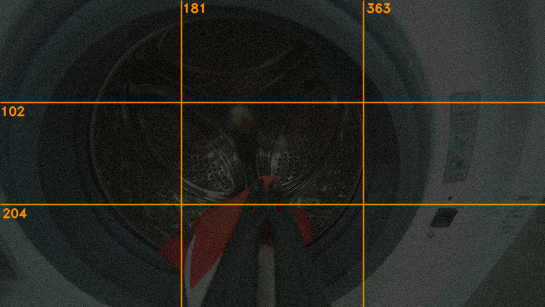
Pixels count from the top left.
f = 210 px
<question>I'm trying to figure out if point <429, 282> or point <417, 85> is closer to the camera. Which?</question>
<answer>point <417, 85></answer>
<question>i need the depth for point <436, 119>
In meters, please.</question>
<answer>0.151</answer>
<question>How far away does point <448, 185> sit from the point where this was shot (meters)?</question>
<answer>0.178</answer>
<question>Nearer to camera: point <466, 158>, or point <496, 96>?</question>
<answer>point <496, 96></answer>
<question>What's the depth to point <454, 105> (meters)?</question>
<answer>0.145</answer>
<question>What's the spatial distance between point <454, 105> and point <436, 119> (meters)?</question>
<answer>0.015</answer>
